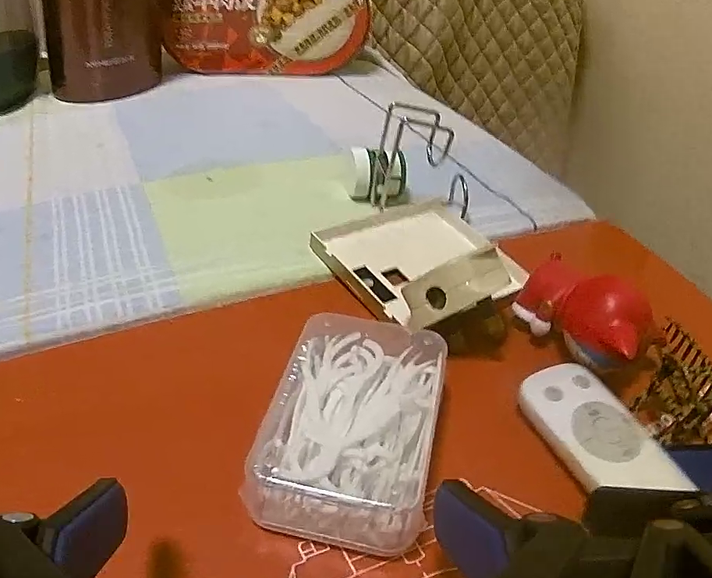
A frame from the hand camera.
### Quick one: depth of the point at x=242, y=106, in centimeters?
48.1 centimeters

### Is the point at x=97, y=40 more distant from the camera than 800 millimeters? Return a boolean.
False

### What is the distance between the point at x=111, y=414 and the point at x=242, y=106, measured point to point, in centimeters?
34.0 centimeters

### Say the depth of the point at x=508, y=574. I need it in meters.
0.078 meters

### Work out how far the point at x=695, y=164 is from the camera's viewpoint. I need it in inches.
30.0 inches

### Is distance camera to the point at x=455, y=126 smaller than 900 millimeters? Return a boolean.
True

